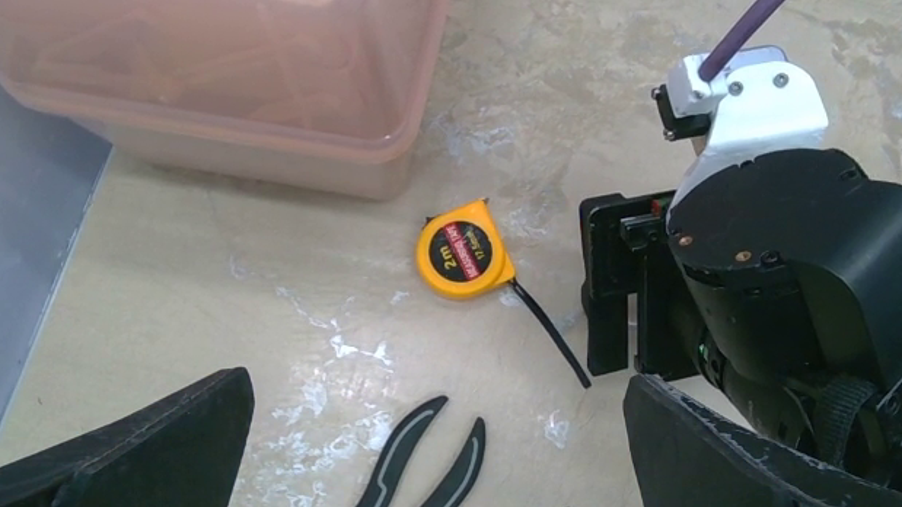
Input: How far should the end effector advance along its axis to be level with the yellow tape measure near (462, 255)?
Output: 199 mm.
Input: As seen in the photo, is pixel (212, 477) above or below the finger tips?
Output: Below.
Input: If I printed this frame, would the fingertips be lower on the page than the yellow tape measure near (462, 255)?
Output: Yes.
